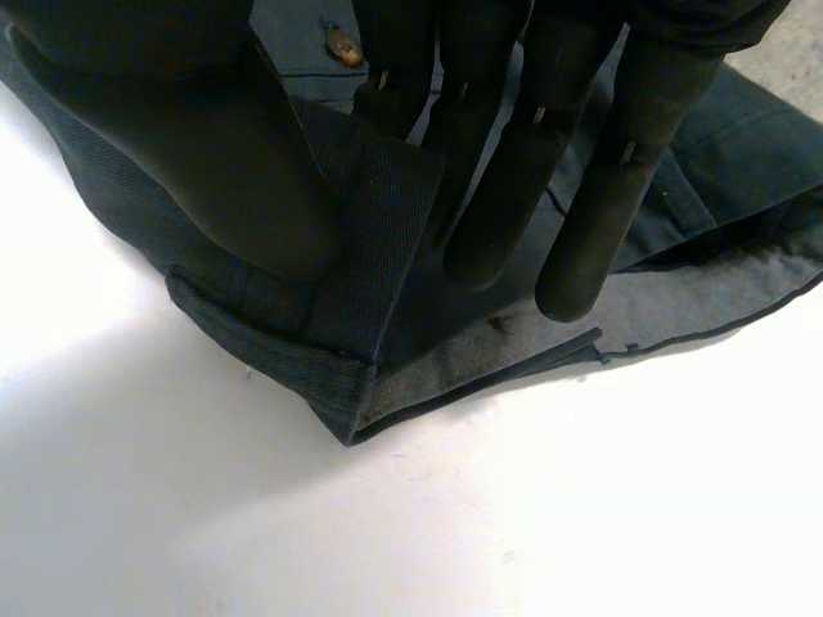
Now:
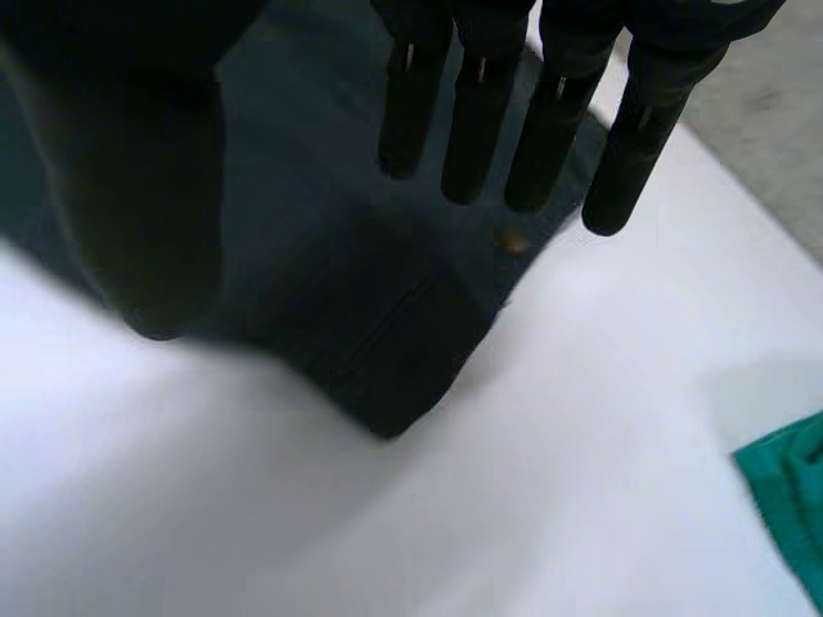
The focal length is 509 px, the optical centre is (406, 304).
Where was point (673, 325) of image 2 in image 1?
[789, 361]
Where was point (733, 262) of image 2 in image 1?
out of view
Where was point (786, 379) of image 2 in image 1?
out of view
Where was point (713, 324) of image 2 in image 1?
out of view
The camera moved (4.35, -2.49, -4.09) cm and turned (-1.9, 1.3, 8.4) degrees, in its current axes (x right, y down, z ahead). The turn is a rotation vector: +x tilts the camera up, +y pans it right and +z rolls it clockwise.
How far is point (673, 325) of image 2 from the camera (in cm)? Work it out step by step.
Same point in image 1: (789, 361)
Lens distortion: small
Without the rotation = (789, 361) rotated by (1.9, -1.3, -8.4) degrees = (774, 289)
Shift in x = 774 - 673 = 101 px
Pixels from centre = 774 - 406 = 368 px
Depth = (focal length * move right - pixels from centre * move ahead) / shift = (509 * 4.35 - 368 * (-4.09)) / 101 = (2214.15 - (-1505.12)) / 101 = 3719.27 / 101 = 36.8 cm
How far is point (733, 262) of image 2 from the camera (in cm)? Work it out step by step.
Same point in image 1: out of view, so can't triangulate
Depth by eye ~ 46.7 cm
